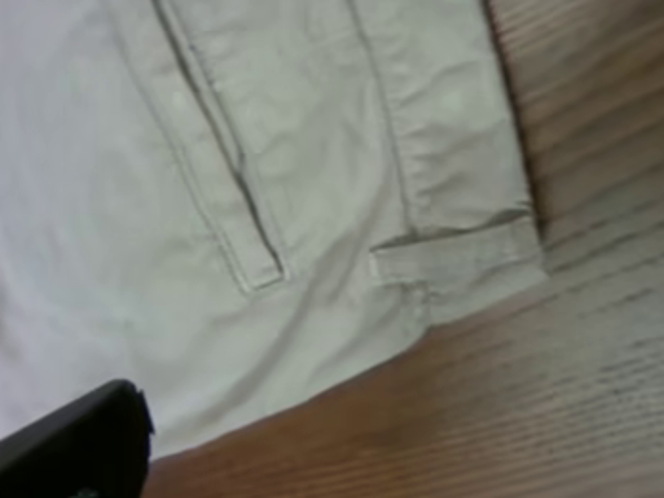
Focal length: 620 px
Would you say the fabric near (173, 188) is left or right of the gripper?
Left.
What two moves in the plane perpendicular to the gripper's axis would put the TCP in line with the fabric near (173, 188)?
9.8 cm to the left, 2.8 cm down.
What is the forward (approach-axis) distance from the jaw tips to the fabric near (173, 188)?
14.4 cm.
